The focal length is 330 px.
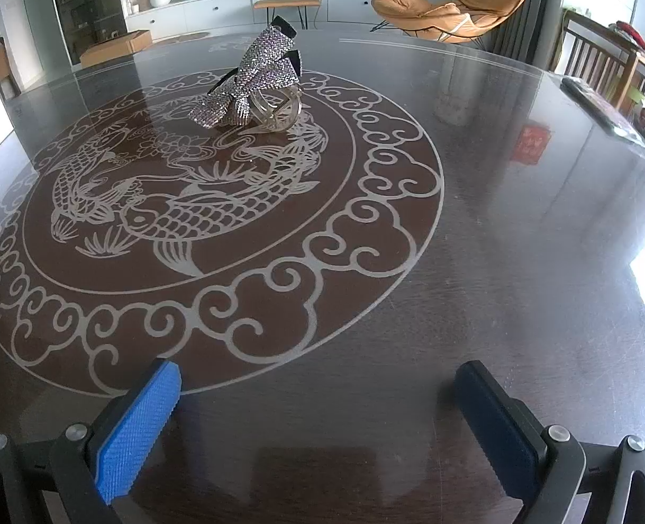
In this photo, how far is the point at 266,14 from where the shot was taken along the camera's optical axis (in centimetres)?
207.9

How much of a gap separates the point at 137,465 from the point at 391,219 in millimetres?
155

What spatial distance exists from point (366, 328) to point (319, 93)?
0.22 metres

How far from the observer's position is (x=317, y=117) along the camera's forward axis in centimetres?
23.5

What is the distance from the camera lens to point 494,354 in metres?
0.12

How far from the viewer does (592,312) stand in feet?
0.43

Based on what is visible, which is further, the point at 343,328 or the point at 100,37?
the point at 100,37

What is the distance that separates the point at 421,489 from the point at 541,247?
5.67 inches

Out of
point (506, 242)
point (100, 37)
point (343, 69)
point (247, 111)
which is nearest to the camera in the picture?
point (506, 242)

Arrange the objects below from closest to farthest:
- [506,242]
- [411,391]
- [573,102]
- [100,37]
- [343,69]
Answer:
[411,391], [506,242], [343,69], [573,102], [100,37]

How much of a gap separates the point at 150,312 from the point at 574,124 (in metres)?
0.46

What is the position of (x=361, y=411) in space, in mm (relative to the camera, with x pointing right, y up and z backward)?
(14, -54, -110)

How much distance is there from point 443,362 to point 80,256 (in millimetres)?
195

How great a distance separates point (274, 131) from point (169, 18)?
305.2 cm

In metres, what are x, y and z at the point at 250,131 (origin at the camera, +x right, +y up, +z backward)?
(-0.052, 0.096, -0.221)

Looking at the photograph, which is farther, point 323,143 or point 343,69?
point 343,69

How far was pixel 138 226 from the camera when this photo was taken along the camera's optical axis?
0.540 ft

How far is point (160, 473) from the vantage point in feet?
0.30

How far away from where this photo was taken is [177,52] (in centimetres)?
38.7

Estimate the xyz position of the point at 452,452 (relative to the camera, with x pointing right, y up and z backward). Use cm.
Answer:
(4.8, -6.9, -9.8)

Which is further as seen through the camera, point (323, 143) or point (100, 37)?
point (100, 37)

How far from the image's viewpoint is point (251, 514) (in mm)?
85

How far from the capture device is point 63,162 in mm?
214
